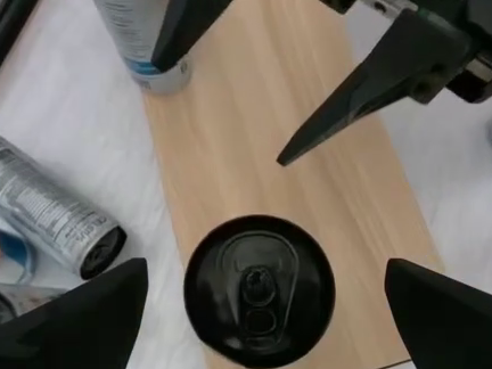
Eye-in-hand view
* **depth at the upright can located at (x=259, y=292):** 13.0 centimeters
